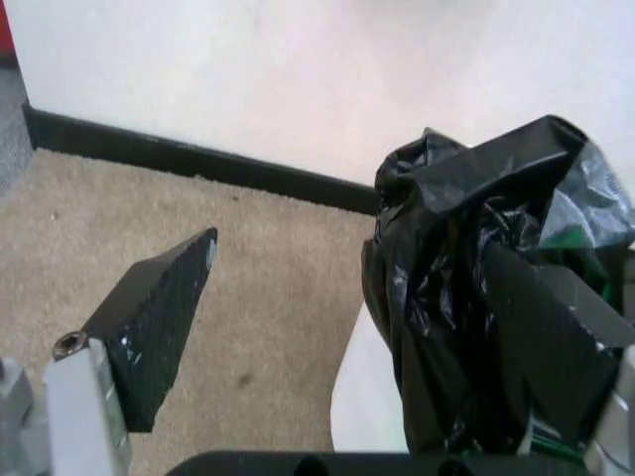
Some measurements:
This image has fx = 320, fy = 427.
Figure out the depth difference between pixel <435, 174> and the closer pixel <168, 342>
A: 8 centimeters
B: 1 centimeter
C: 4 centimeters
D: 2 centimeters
C
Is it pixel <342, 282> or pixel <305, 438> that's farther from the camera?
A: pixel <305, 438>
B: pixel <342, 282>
B
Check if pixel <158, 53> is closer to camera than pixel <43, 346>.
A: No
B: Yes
A
